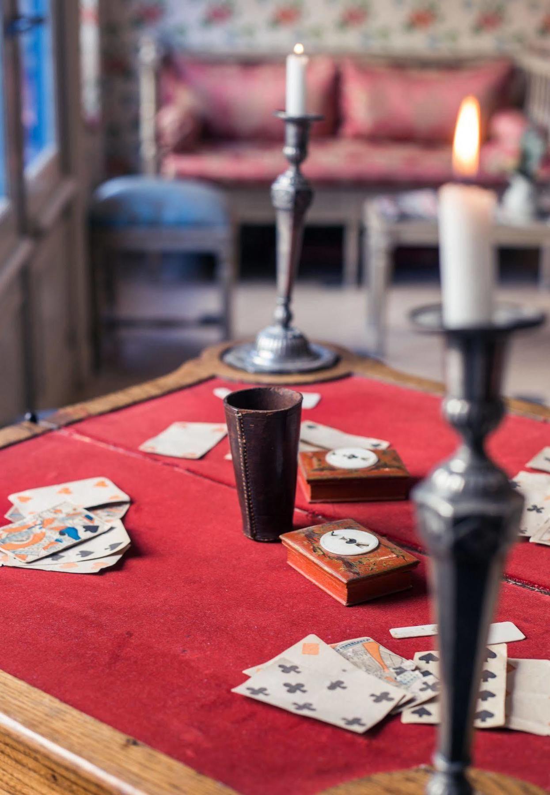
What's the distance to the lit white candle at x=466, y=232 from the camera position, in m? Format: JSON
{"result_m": 0.628}
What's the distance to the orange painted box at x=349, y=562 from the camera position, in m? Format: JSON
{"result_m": 0.918}
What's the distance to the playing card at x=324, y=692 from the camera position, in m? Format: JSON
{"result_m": 0.821}
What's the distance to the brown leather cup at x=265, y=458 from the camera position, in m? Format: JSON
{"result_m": 0.962}
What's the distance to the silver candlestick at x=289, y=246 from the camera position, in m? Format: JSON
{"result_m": 1.307}
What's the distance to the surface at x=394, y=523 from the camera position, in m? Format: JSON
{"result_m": 1.012}
